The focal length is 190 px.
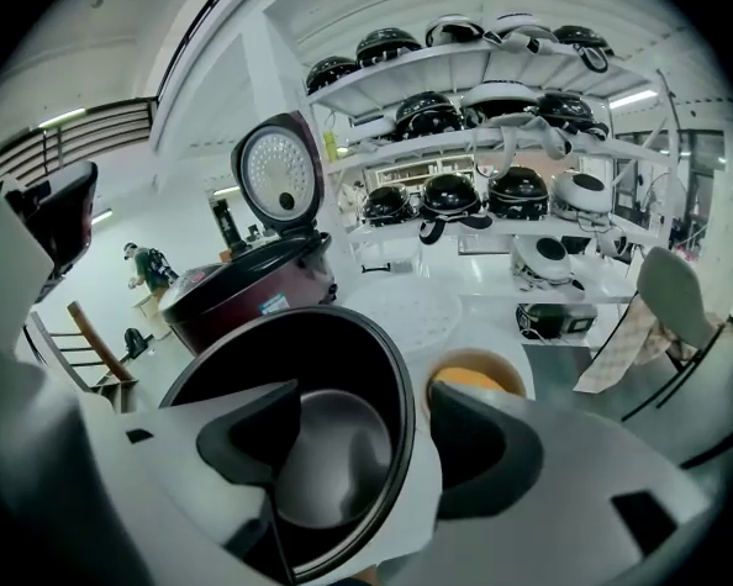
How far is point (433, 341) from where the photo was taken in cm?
31.2

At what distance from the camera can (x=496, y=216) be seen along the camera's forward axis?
856 mm

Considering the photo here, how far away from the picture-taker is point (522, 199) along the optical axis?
687mm

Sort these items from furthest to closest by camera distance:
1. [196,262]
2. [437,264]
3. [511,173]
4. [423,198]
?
[196,262] → [437,264] → [423,198] → [511,173]

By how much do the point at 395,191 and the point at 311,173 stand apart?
0.934 metres

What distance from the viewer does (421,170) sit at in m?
5.187

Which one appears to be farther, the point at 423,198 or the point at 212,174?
the point at 212,174

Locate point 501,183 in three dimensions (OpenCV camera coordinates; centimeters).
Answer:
(69.9, -56.1, 76.0)

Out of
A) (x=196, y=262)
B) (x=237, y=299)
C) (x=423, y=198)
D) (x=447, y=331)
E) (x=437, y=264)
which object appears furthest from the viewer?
(x=196, y=262)

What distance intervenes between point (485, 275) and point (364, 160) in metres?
1.037

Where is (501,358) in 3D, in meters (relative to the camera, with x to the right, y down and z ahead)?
(0.168, 0.081, 0.197)

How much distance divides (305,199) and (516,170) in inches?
40.35

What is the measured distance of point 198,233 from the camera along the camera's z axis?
3.076 metres

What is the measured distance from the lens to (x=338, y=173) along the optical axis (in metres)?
0.972

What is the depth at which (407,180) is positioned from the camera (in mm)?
5405

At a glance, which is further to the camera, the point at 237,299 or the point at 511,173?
the point at 511,173

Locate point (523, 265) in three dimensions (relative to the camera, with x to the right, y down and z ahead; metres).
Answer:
(0.983, -0.167, 0.968)

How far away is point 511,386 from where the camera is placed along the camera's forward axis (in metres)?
0.169

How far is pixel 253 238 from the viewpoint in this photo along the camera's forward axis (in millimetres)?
5725

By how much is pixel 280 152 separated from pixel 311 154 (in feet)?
0.297

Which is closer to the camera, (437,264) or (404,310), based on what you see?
(404,310)

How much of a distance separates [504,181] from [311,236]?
990mm

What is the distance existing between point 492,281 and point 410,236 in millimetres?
615
